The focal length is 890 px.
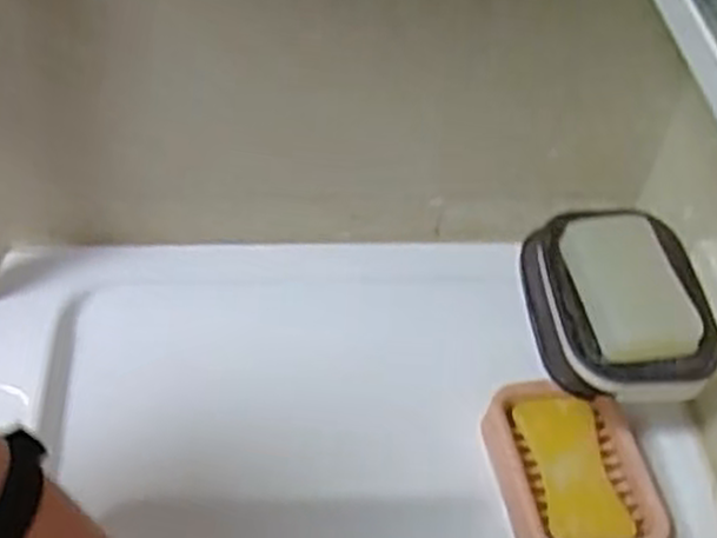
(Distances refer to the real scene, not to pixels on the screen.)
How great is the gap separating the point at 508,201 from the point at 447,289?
0.078m

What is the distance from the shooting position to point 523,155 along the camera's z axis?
2.102ft

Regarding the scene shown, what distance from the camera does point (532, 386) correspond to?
61.7 centimetres

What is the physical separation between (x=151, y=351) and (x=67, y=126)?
17.3cm

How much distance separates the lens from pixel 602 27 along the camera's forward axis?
587mm

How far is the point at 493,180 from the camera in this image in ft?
2.143

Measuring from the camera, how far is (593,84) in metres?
0.617

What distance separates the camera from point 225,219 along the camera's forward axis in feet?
2.200

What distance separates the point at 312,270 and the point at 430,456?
0.528ft

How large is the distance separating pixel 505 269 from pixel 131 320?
11.02 inches

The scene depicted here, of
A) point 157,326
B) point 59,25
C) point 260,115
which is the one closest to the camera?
point 59,25

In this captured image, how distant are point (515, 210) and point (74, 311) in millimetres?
334

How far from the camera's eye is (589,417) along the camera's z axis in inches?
23.92

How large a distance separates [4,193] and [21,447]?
32.5cm

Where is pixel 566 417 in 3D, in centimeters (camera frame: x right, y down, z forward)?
(13.6, 9.8, 61.0)

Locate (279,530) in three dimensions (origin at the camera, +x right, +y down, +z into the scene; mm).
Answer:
(-53, 173, 588)

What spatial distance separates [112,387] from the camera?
0.636 metres

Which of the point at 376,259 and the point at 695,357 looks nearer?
the point at 695,357

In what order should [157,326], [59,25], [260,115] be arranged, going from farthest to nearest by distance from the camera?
[157,326], [260,115], [59,25]

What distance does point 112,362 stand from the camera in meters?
0.634

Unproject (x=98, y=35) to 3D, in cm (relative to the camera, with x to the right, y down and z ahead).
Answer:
(-16.0, -14.4, 52.9)

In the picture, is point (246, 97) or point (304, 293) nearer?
point (246, 97)

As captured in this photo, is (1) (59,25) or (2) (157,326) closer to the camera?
(1) (59,25)
